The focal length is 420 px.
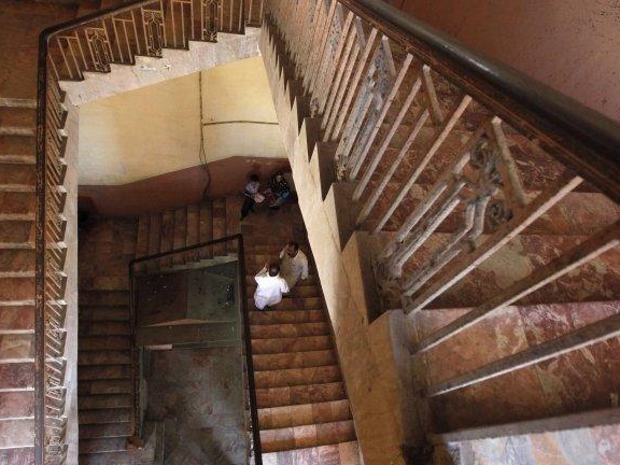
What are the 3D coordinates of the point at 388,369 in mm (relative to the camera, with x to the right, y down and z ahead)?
(322, 568, 1755)

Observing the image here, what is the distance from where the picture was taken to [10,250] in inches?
166

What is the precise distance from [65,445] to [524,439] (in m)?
4.86

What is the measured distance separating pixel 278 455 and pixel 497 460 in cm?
403

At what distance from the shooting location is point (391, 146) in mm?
2574

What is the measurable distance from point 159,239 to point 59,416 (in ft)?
12.8

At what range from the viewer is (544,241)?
2097mm

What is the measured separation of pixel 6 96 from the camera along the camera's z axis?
4.49 m

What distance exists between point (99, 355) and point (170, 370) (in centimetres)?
133

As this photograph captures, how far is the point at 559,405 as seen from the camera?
1.45m

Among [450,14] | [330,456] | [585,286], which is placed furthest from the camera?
[330,456]

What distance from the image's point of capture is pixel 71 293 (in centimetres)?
463

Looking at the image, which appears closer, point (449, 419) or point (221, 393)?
point (449, 419)

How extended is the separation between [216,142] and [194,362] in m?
3.97

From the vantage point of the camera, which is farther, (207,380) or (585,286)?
(207,380)

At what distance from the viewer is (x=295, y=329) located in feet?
20.1

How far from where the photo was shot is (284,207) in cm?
807

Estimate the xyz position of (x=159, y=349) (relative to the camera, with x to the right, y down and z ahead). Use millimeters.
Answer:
(-2735, 2123, 7642)

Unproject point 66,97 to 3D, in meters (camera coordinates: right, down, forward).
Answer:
(-2.78, -1.54, 4.77)

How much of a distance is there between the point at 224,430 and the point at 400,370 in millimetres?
6185

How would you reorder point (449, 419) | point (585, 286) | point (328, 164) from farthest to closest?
1. point (328, 164)
2. point (585, 286)
3. point (449, 419)

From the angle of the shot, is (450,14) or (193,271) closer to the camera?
(450,14)

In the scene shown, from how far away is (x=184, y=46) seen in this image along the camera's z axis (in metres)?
4.72
